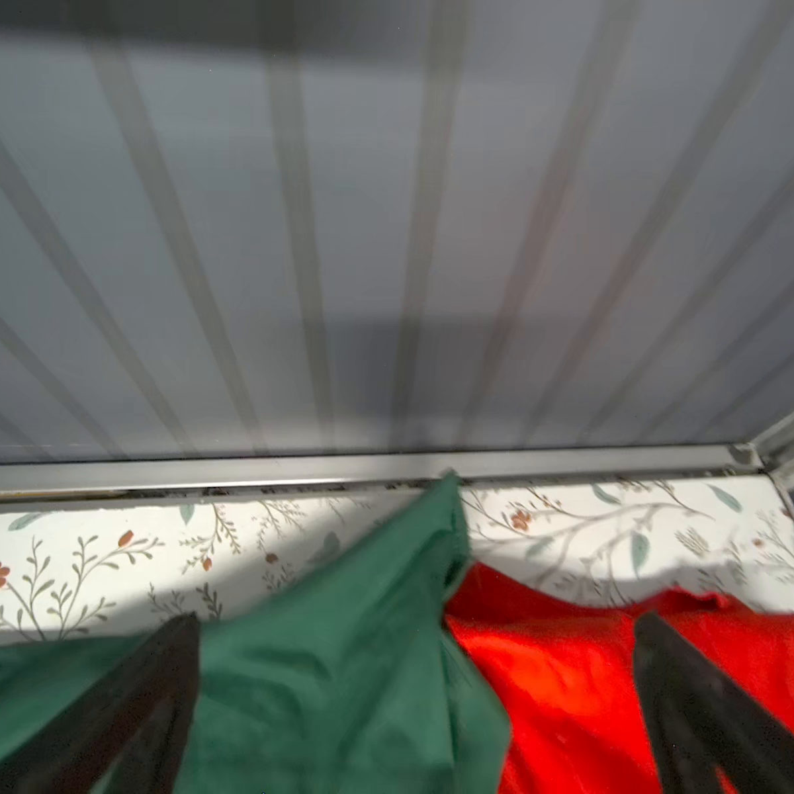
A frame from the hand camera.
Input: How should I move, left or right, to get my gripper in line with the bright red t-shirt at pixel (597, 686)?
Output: right
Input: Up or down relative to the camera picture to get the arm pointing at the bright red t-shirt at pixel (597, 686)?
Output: down
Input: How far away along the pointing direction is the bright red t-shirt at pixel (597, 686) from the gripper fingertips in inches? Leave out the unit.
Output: 3.8
